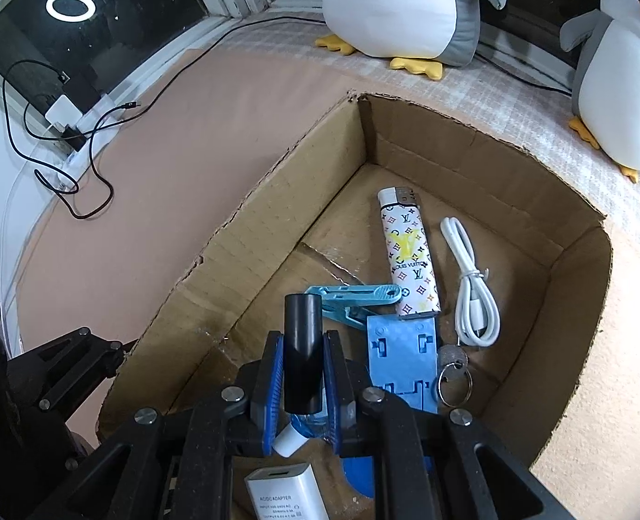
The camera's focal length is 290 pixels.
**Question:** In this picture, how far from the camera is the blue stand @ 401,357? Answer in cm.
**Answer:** Looks like 14.1 centimeters.

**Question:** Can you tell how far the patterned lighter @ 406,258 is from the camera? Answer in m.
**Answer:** I'd estimate 0.150 meters.

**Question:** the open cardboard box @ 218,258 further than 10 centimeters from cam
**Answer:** yes

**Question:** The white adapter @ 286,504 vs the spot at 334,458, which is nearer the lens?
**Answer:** That would be the white adapter @ 286,504.

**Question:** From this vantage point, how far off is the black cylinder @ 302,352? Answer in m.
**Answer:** The depth is 0.114 meters.

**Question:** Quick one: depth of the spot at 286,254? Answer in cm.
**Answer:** About 18.4 centimeters.

